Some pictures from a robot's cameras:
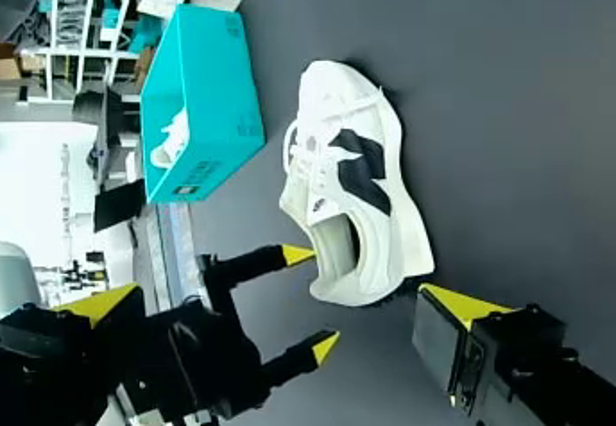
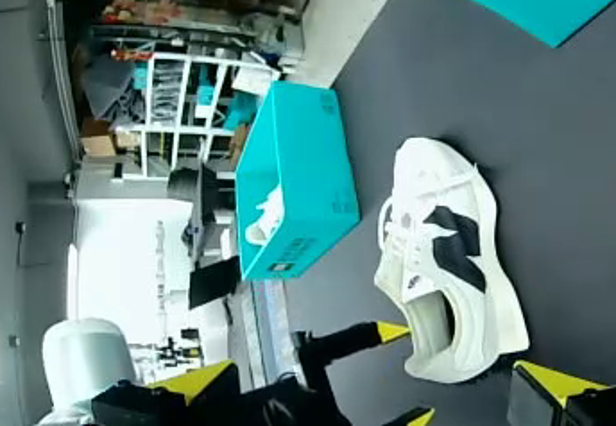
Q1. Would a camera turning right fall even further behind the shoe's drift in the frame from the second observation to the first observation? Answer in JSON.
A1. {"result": "yes"}

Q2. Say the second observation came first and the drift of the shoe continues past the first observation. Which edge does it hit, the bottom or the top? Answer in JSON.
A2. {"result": "the top"}

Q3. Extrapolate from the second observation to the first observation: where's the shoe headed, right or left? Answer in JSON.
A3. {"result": "left"}

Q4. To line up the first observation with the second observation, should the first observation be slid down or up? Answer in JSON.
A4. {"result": "down"}

